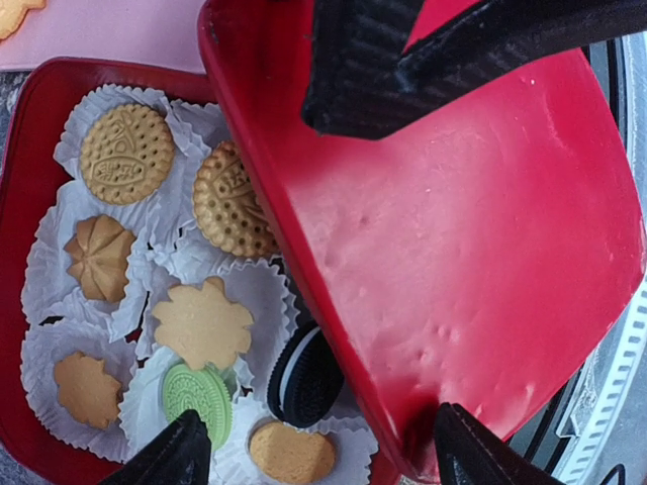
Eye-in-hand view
Which ways, and how much each, should the gripper shift so its fingertips land on the swirl cookie at pixel (128, 149)? Tell me briefly. Looks like 3.4 inches to the left, 2.8 inches up and 3.1 inches forward.
how far from the pink tray at pixel (152, 32) are the gripper tips right now
Tell me briefly. 7.6 inches away.
